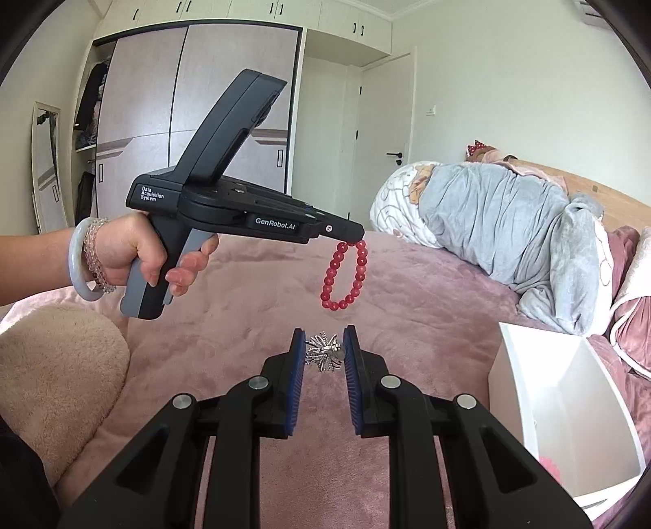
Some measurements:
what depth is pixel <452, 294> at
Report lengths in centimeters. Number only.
62.7
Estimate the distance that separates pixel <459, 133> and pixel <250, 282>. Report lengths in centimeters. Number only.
165.9
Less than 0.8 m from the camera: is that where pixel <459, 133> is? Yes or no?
no
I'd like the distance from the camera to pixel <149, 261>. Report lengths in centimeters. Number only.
15.0
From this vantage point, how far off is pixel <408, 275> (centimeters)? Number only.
71.4
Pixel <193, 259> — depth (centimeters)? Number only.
17.9
